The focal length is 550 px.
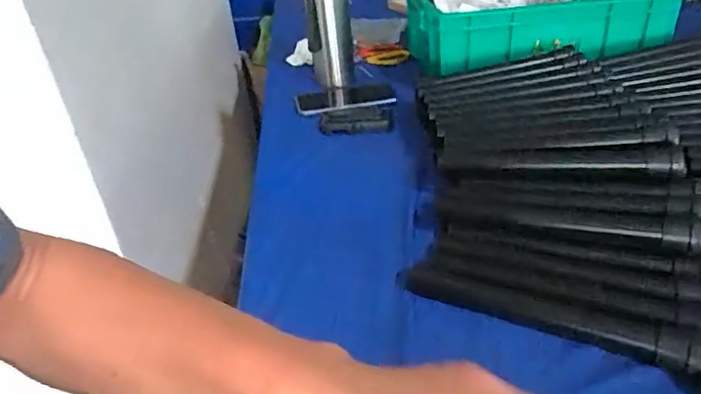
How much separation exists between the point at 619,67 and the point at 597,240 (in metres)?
0.334

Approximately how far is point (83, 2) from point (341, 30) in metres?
1.054

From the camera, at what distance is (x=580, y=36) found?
854 mm

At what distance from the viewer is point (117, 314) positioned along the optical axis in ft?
1.117

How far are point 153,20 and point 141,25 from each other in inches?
1.53

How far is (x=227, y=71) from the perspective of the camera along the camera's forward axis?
1.784 metres

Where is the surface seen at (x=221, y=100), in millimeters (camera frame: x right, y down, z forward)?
(-407, -312, 1815)

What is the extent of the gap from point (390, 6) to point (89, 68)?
0.944 meters

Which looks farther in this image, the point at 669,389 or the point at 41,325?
the point at 669,389

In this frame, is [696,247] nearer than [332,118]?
Yes

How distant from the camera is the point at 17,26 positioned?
2.543 feet

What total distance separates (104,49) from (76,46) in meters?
0.072

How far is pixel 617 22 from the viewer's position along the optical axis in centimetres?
83.3

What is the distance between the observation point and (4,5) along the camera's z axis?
2.466 ft

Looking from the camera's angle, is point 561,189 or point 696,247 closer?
point 696,247

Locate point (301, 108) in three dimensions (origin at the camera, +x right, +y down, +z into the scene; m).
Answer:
(-0.076, -0.145, 0.908)

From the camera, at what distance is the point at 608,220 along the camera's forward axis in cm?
50.5

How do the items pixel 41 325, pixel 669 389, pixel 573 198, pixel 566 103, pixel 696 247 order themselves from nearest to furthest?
pixel 41 325 → pixel 669 389 → pixel 696 247 → pixel 573 198 → pixel 566 103

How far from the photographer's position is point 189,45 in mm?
1728

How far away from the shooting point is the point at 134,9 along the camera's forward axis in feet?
5.476

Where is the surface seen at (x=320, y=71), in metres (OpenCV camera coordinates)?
(-0.050, -0.218, 0.966)

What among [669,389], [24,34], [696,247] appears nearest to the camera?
[669,389]

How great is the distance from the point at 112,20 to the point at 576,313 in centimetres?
163.2
